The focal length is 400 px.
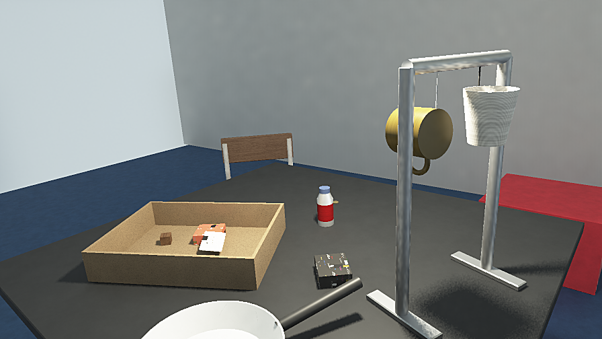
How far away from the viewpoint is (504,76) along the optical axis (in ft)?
2.429

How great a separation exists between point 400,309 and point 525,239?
47.0cm

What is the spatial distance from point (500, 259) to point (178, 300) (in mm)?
714

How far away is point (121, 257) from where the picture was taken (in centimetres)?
88.9

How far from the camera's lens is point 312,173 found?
159.1 centimetres

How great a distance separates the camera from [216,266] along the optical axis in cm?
85.5

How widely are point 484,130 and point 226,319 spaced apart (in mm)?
559

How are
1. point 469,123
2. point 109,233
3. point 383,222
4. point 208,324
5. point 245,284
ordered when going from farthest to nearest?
point 383,222
point 109,233
point 245,284
point 208,324
point 469,123

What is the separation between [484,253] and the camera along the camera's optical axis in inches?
33.55

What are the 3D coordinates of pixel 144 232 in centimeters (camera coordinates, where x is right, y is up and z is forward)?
(-44.1, -17.7, 114.2)

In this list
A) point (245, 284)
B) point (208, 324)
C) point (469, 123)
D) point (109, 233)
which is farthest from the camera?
point (109, 233)

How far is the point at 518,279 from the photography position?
2.692 feet

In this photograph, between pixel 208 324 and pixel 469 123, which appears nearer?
pixel 469 123

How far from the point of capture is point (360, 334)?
0.710 meters

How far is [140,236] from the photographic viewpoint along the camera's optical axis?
1.122m

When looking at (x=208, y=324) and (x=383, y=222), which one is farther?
(x=383, y=222)

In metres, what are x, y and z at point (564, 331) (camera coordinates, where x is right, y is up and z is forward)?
(1.233, -0.761, 1.898)

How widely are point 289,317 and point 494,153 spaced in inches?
19.53

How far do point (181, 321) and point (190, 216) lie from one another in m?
0.478

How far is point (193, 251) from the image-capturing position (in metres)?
1.027

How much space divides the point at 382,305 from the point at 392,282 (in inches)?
3.99

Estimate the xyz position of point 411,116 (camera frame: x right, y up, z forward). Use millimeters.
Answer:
(171, 82, 626)

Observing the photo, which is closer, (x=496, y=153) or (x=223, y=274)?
(x=496, y=153)
